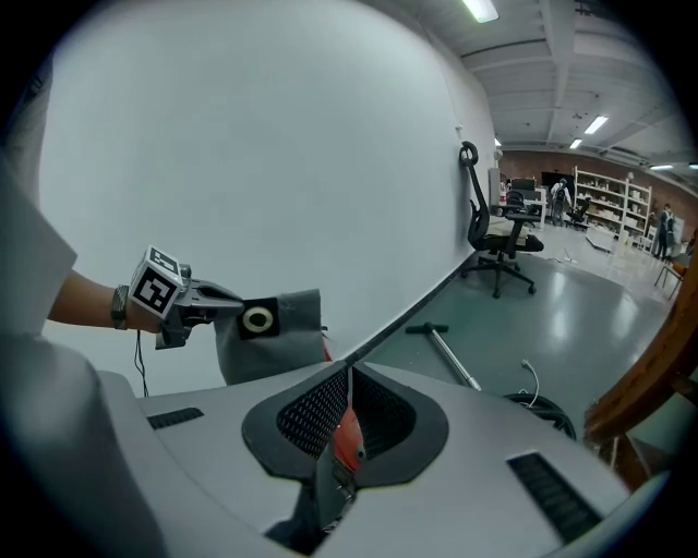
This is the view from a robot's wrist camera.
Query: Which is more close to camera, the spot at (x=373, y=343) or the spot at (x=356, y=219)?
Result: The spot at (x=356, y=219)
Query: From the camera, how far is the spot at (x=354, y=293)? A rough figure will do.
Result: 73 centimetres
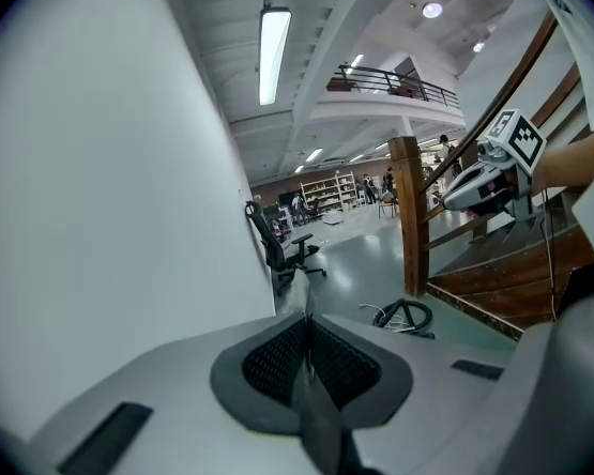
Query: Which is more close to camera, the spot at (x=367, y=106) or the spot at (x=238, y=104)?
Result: The spot at (x=238, y=104)
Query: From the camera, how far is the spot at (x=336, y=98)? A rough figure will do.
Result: 233 centimetres
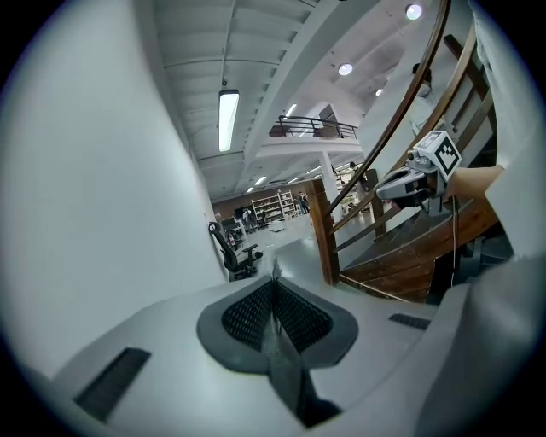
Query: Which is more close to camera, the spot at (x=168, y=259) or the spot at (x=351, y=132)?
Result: The spot at (x=168, y=259)
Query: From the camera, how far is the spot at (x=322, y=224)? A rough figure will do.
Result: 130 centimetres
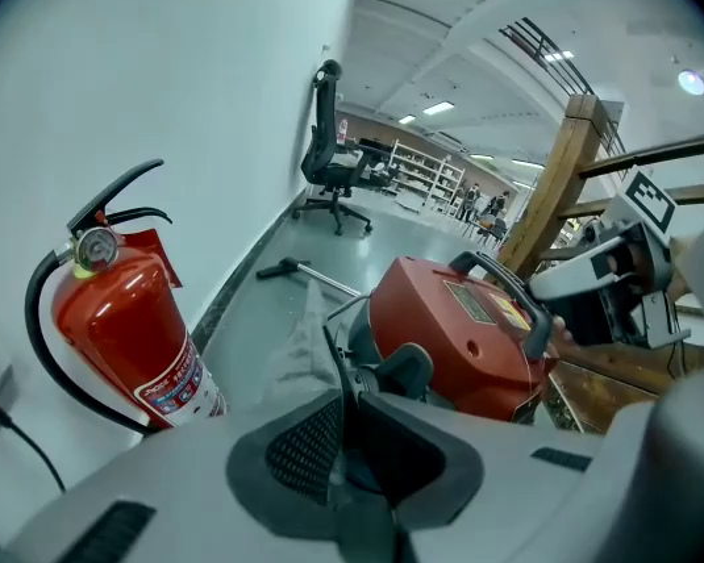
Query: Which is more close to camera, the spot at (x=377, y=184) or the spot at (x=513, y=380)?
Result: The spot at (x=513, y=380)
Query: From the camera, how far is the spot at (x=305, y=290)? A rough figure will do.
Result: 80 centimetres
